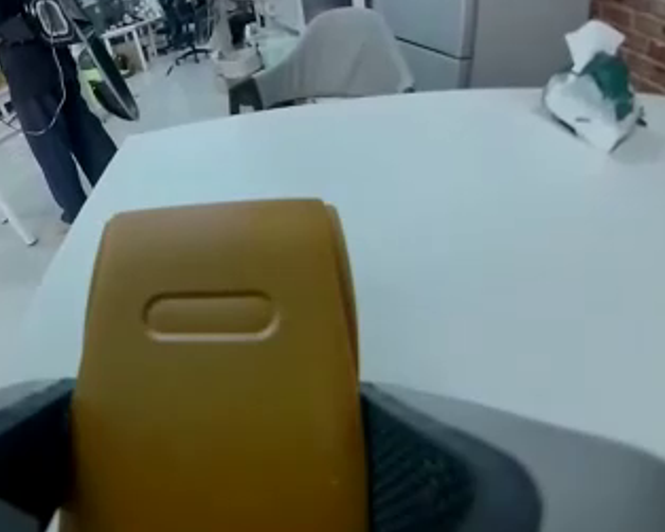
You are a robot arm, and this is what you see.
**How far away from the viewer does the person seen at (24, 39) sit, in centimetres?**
58.1 centimetres

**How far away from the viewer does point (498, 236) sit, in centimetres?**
22.4 centimetres

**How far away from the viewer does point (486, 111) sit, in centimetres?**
36.3 centimetres

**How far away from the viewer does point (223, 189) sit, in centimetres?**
25.1 centimetres

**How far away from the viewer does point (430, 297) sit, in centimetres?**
18.9 centimetres

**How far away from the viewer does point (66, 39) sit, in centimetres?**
70.2 centimetres

